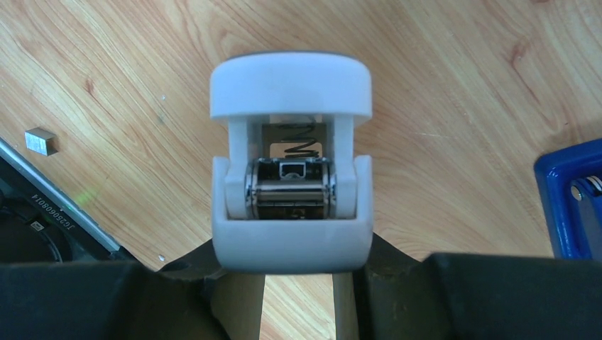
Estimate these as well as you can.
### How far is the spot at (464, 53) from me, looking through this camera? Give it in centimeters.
About 12.0 centimeters.

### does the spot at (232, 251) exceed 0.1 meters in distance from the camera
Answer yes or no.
No.

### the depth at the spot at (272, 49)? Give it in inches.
About 5.4 inches.

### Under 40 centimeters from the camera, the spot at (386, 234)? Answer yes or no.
Yes.

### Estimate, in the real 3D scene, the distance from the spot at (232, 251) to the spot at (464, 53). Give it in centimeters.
About 11.6 centimeters.

